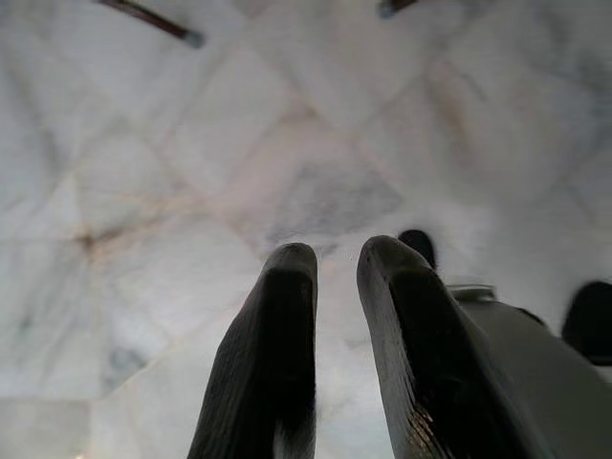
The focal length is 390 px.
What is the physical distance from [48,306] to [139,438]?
1.089ft

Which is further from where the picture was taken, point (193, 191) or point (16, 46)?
point (16, 46)

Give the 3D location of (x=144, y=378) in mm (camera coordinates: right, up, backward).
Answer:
(-323, -294, -761)

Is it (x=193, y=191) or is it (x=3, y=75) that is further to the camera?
(x=3, y=75)

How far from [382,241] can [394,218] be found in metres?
0.576

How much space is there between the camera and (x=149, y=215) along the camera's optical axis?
0.758 metres

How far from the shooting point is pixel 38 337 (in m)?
0.815

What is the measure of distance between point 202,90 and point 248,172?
0.637ft

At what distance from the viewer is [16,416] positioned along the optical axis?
32.87 inches

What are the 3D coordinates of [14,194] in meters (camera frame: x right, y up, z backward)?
(-0.634, 0.075, -0.832)

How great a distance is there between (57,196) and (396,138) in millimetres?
702

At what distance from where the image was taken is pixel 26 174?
830 millimetres

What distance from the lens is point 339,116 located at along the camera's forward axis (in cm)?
67.1

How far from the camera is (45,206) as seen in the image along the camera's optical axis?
2.683 feet

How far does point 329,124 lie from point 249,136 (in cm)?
14.8

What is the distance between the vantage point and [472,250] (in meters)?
0.637

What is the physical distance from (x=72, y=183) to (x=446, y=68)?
76.5 cm

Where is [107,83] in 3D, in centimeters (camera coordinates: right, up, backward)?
(-42.3, 30.7, -81.1)

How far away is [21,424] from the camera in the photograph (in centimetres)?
83.3

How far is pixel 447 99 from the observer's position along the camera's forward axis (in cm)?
64.2
